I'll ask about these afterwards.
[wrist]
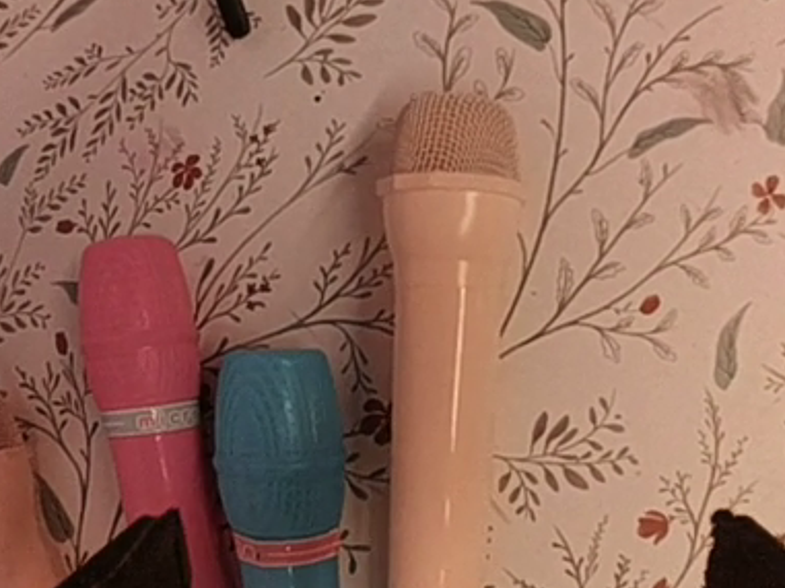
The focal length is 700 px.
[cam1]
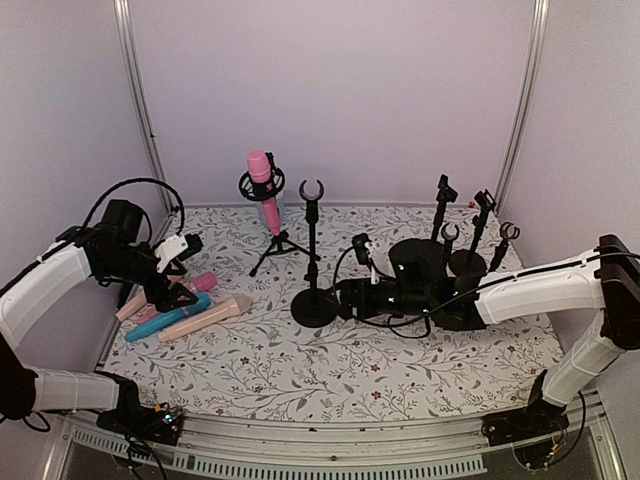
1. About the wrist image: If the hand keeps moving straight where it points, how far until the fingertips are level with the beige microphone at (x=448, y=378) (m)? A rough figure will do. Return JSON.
{"estimate_m": 0.11}
